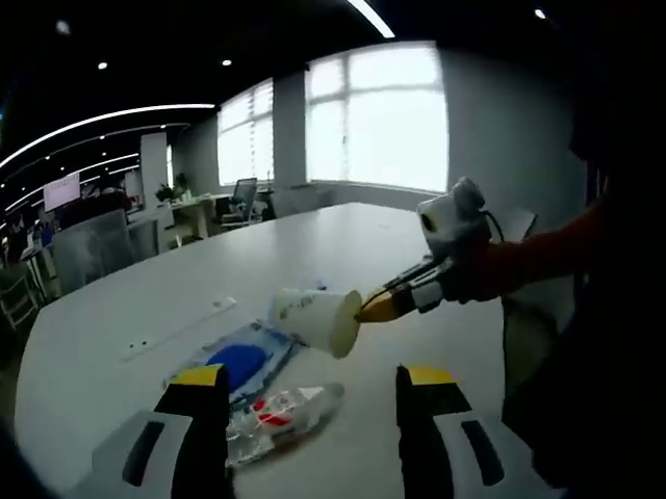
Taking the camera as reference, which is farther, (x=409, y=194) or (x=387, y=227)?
(x=409, y=194)

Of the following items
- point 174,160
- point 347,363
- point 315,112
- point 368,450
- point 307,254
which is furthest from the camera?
point 174,160

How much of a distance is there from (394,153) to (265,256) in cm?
178.3

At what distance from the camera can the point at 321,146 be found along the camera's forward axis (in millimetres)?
2295

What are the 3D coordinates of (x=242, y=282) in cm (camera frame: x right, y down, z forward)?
(-22.0, 5.3, 56.8)

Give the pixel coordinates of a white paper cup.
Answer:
(316,320)

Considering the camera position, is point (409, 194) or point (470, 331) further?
point (409, 194)

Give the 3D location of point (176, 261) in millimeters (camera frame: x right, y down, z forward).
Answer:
(-571, -5, 715)

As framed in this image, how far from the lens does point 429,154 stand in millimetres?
1690

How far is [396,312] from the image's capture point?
0.698 feet

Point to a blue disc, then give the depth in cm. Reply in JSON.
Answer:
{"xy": [246, 358], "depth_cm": 32.5}

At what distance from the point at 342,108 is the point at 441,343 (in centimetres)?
238.8

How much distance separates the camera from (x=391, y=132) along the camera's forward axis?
1790 millimetres

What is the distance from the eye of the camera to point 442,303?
45.8 cm

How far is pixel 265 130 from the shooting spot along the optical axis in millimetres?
2700

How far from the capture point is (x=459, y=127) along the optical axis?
136.5 centimetres

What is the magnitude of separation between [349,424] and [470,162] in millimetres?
2038

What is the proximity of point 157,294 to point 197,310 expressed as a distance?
194 mm

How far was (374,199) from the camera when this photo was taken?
7.075ft

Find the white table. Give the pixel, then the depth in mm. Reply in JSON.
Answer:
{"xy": [343, 250], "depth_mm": 755}
